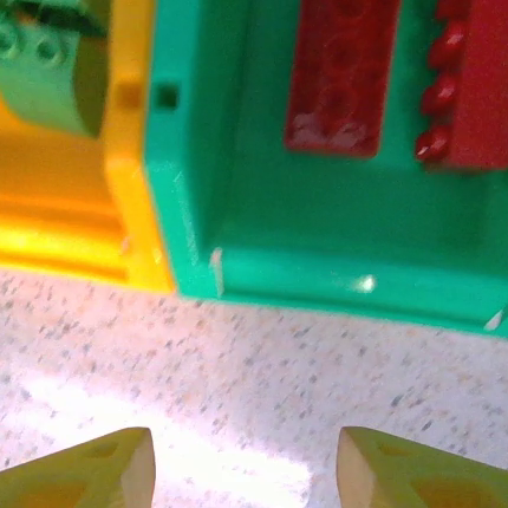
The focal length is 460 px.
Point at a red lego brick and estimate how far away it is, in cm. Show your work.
Location: (347, 26)
Opposite edges: (295, 63), (387, 75)
Span in the image = sqrt((387 - 295)^2 + (75 - 63)^2) = 93 px
Real span: about 3.1 cm
Depth = focal length * real span / span in the image = 460 * 3.1 / 93 = 15.3 cm
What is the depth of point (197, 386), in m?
0.201
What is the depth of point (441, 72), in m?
0.157
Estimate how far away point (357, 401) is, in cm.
19.2
